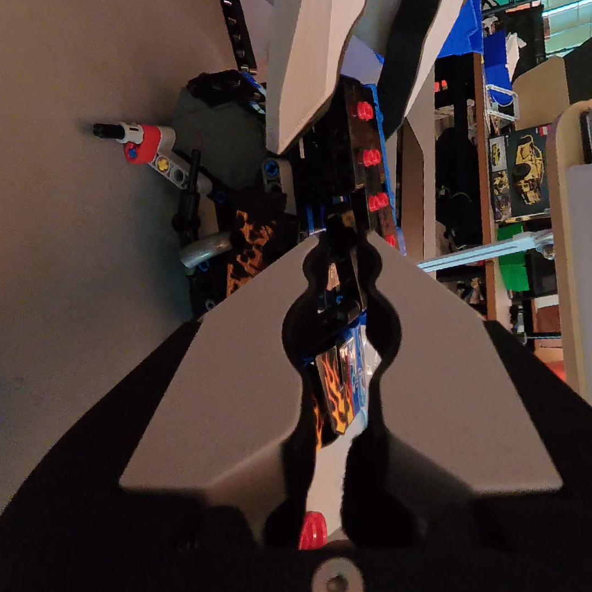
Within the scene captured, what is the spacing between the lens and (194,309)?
185 mm

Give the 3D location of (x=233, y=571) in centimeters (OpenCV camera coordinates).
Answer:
(-0.7, 3.1, 5.3)

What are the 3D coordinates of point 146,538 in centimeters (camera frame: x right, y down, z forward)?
(-1.8, 3.1, 6.1)

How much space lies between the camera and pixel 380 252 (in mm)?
116

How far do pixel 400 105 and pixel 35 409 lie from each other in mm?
163

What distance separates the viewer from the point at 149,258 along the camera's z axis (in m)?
0.185

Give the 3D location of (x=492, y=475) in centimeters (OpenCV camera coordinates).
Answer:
(2.9, 2.6, 6.3)

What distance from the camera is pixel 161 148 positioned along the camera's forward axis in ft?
0.553

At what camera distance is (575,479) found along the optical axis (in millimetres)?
62

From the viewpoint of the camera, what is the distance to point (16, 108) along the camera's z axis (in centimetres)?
14.5

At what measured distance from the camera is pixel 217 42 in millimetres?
228

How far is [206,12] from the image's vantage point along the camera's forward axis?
223 mm

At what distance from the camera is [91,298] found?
0.162 m

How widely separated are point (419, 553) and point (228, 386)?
0.136ft

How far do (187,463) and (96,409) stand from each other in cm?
2.0
